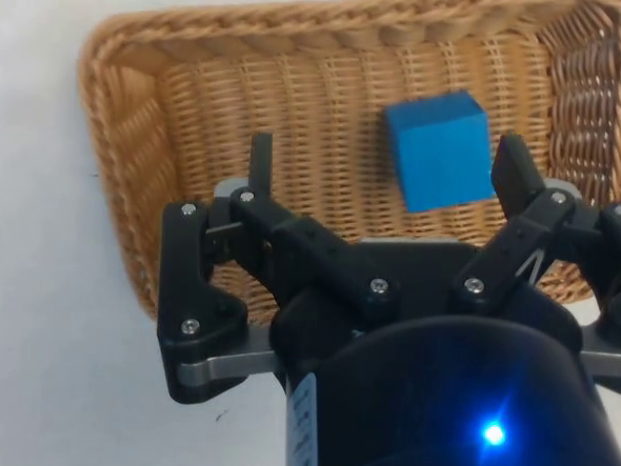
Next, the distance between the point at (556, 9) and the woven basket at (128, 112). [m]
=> 0.236 m
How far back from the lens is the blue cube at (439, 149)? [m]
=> 0.353 m
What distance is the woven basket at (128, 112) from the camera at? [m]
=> 0.357 m
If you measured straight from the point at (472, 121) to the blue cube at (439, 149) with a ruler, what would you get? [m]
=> 0.022 m
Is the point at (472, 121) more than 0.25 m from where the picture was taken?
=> Yes
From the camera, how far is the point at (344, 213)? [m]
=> 0.424 m
